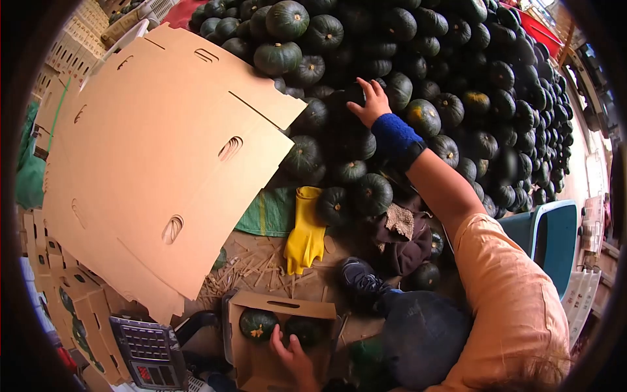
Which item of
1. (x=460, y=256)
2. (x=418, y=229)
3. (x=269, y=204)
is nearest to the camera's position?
(x=460, y=256)

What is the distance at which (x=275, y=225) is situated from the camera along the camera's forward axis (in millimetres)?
558

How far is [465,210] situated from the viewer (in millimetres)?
245

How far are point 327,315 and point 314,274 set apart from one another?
166 millimetres

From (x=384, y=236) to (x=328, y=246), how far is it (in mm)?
167

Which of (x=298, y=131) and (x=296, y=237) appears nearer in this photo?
(x=298, y=131)

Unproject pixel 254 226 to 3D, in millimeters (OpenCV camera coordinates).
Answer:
(-190, 99, 556)

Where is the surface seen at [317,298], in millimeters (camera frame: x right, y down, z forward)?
(-9, 311, 536)

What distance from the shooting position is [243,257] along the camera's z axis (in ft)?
1.790

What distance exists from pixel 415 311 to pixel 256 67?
0.494 m

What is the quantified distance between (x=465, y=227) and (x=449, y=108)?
0.355 meters

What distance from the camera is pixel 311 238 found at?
534mm

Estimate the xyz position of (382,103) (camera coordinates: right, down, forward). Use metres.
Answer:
(0.129, -0.184, 0.372)

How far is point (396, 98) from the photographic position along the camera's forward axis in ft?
1.360

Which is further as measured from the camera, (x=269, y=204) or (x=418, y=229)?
(x=269, y=204)

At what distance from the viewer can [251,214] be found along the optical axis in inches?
22.09

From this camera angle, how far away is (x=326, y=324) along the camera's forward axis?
0.400 meters

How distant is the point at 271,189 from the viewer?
1.860 feet

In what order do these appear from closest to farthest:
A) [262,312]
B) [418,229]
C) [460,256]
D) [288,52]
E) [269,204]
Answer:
[460,256]
[288,52]
[262,312]
[418,229]
[269,204]

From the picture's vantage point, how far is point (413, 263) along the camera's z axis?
484mm

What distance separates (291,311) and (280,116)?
41.0 cm

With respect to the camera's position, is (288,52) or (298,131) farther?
(298,131)

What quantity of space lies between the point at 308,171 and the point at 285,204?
0.490 ft
